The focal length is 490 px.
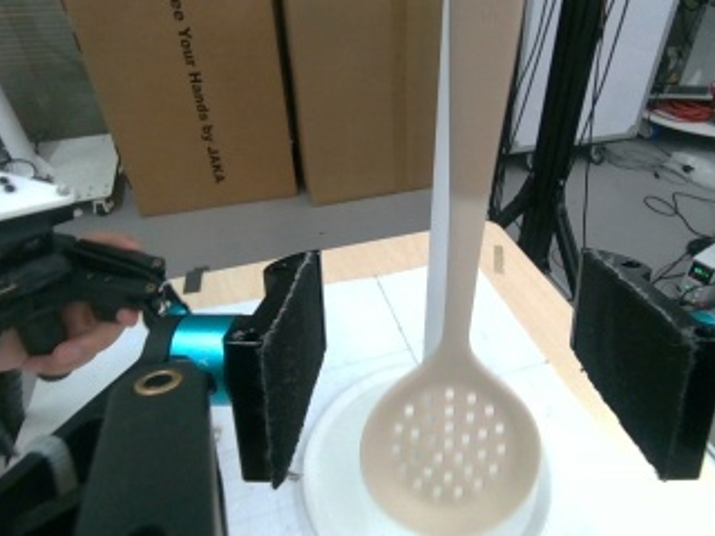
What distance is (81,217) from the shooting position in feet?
6.687

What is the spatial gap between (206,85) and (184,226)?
542mm

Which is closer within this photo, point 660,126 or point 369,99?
point 369,99

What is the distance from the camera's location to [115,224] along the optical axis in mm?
1996

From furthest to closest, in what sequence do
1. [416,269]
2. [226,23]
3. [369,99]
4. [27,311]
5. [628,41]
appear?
[628,41] → [369,99] → [226,23] → [416,269] → [27,311]

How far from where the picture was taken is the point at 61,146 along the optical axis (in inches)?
94.84

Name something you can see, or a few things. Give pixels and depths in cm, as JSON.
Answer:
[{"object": "skimmer", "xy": [447, 445], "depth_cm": 28.3}]

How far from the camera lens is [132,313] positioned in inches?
12.69

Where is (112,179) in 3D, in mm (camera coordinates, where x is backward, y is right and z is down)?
(-2111, -1013, -368)

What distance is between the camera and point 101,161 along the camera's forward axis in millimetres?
2263

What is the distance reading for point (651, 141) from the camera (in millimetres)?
2443

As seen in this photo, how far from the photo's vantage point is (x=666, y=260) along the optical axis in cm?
169.5

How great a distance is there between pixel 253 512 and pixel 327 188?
170.4 cm

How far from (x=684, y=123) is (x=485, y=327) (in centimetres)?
244.0

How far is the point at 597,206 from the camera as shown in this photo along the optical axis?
1992mm

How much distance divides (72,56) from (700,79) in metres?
3.148

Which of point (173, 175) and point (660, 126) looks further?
point (660, 126)

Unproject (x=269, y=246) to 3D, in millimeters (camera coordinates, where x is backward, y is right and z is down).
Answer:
(-1841, -322, -79)
